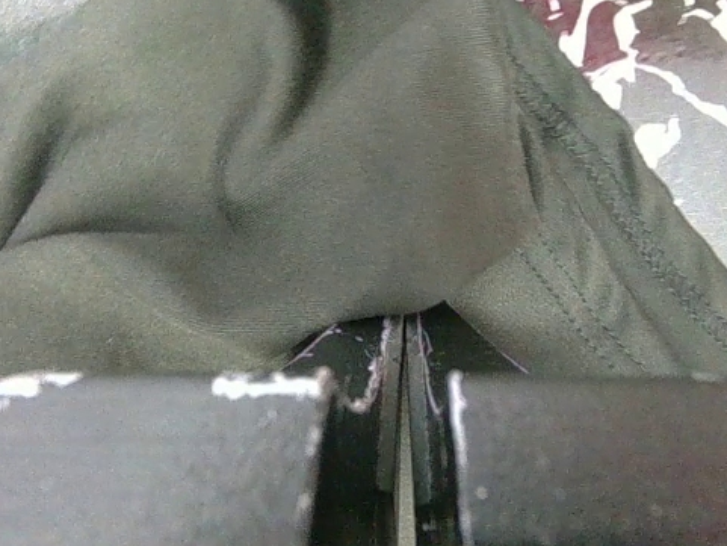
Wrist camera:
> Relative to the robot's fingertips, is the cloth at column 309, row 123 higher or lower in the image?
Higher
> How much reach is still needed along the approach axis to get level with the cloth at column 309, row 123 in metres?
0.017 m
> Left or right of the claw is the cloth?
Left
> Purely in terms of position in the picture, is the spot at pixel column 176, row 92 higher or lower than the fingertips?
Higher
